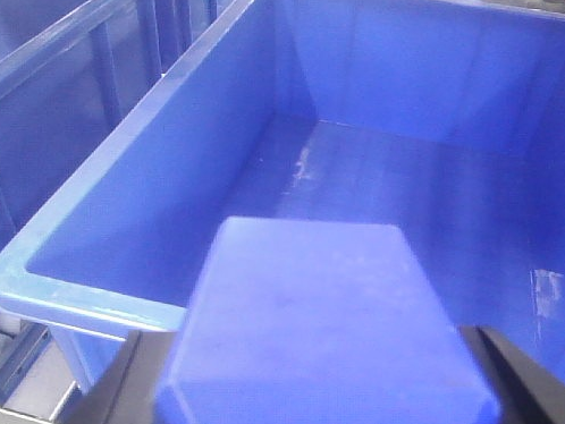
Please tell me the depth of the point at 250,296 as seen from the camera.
0.089 meters
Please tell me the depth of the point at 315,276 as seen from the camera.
0.095 meters
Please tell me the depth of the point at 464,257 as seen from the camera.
0.529 meters
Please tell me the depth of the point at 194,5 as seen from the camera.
0.751 meters
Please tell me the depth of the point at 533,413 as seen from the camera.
0.082 meters
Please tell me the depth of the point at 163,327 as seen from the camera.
0.271 meters
